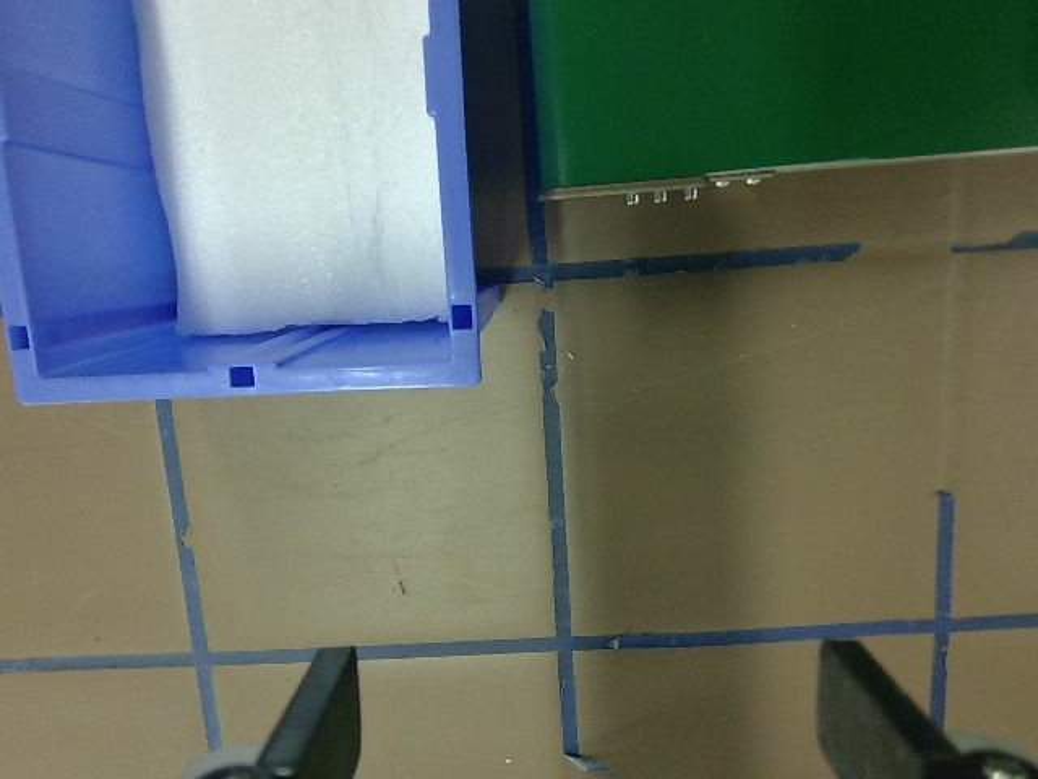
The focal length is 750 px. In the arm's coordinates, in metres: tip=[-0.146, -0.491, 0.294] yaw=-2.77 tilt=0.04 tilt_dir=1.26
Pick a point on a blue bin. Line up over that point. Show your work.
Blue bin: at (88, 275)
Where the gripper would land: (560, 414)
Offset right in the picture ~ -0.223 m
Offset up in the picture ~ 0.090 m
Picture right, in the arm's axes = (cos(yaw), sin(yaw)) = (cos(-2.77), sin(-2.77)) = (-0.932, -0.363)
Picture up, in the arm's axes = (-sin(yaw), cos(yaw)) = (0.363, -0.932)
Move = offset right * picture right + offset up * picture up = -0.223 * (-0.932, -0.363) + 0.090 * (0.363, -0.932) = (0.241, -0.003) m
Goal = tip + move = (-0.146, -0.491) + (0.241, -0.003) = (0.095, -0.494) m
Length of the move = sqrt(0.241**2 + (-0.003)**2) = 0.241 m
Lined up already (within 0.02 m)? 0.241 >= 0.02, so no
